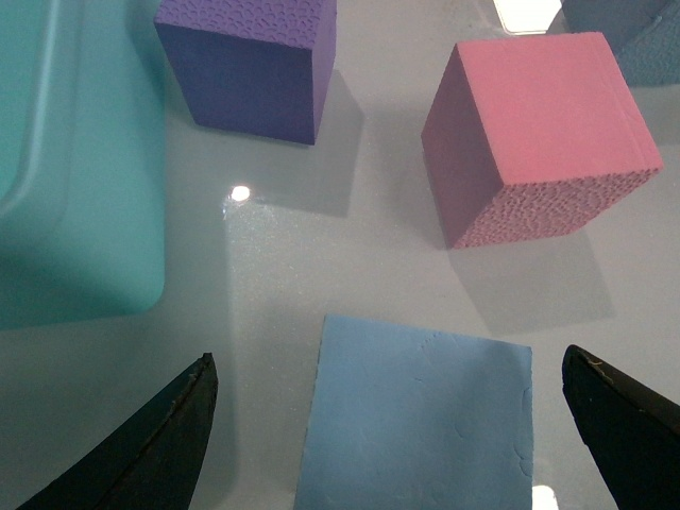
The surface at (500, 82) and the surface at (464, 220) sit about 53 millimeters from each other.
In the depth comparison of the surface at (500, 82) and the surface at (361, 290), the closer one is the surface at (500, 82).
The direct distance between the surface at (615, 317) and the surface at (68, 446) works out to 236 millimeters.
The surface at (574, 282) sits 196 millimeters from the camera.
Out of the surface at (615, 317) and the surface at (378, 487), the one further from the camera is the surface at (615, 317).
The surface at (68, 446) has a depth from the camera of 160 millimeters.
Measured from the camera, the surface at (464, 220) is 173 millimeters away.
